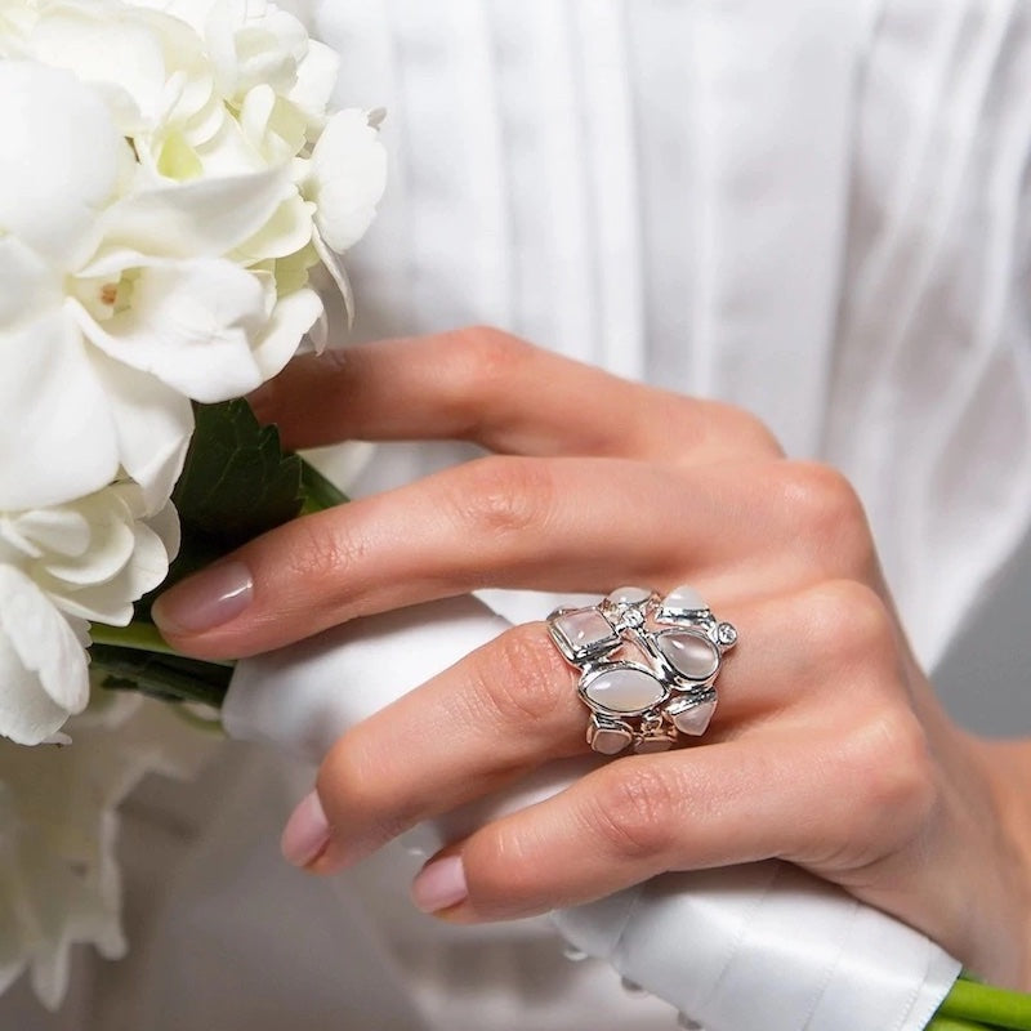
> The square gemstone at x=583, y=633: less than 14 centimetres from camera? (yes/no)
no
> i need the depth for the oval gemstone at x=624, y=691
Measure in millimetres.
262 millimetres
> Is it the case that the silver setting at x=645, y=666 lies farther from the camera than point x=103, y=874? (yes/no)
no
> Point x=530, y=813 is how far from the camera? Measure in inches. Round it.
11 inches
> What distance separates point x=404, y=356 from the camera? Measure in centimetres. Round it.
30 centimetres
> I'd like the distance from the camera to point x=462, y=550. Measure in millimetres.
269 millimetres
